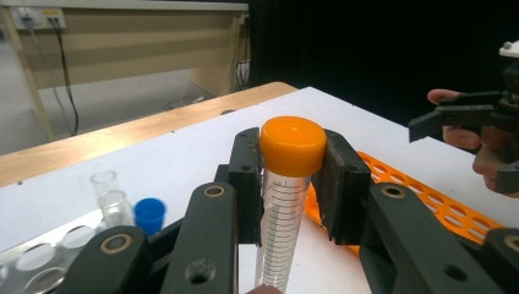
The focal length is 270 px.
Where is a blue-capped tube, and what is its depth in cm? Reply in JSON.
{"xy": [151, 214], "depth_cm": 13.8}
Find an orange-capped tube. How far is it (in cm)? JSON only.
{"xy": [288, 184], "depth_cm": 9.7}
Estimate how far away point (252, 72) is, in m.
1.548
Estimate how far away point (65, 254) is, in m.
0.167
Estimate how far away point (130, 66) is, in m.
1.473
